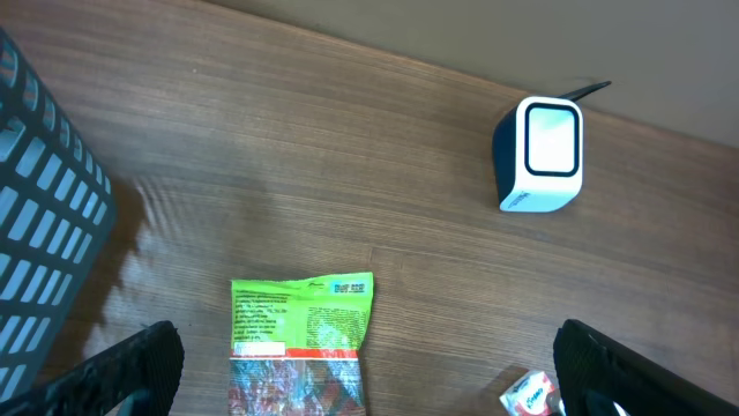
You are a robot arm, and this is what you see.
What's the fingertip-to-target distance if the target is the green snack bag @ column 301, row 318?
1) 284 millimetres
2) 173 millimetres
1)
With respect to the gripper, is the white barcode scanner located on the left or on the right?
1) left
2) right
2)
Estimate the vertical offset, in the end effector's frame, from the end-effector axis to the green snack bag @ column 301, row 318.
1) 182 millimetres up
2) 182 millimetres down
2)
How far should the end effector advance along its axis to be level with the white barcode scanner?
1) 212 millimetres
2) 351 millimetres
2)
